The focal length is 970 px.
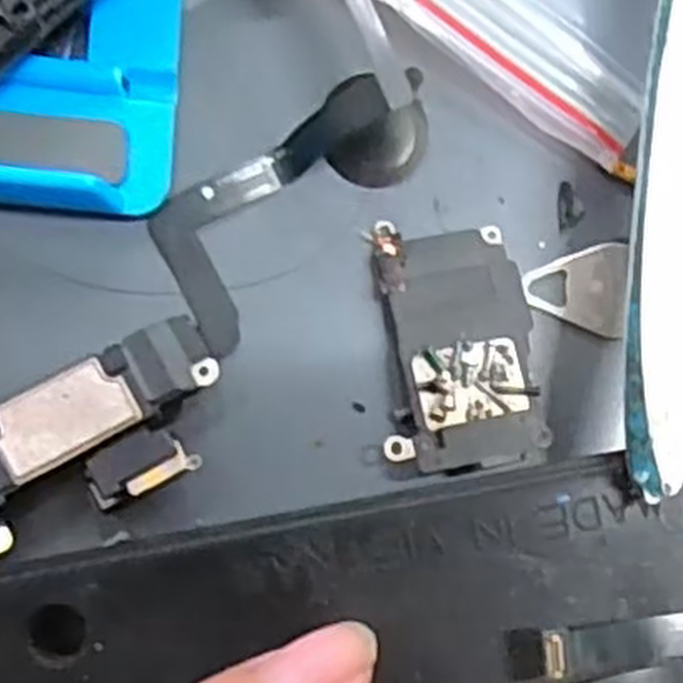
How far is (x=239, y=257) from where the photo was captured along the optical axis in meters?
0.145

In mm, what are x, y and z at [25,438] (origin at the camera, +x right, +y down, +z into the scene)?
(-41, 13, 135)

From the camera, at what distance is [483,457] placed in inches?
5.16

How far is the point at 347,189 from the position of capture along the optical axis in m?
0.147

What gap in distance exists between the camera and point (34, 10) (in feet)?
0.445

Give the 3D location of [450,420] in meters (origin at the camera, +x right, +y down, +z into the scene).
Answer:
(0.015, 0.011, 0.134)

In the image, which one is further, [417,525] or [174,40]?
[174,40]

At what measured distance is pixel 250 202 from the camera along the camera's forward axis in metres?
0.146

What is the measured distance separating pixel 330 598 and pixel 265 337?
0.041 metres

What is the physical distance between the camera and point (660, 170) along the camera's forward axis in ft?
0.407

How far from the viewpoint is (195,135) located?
146mm

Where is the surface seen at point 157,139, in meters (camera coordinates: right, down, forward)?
(-0.024, -0.027, 0.145)

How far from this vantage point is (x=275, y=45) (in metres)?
0.149

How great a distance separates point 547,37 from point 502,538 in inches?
2.91

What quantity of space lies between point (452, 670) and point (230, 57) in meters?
0.091

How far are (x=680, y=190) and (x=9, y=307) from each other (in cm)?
9.1

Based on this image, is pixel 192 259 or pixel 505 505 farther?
pixel 192 259

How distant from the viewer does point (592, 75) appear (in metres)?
0.145

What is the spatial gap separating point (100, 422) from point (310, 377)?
0.094 feet

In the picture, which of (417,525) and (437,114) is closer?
(417,525)

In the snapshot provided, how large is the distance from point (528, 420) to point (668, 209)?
0.112ft
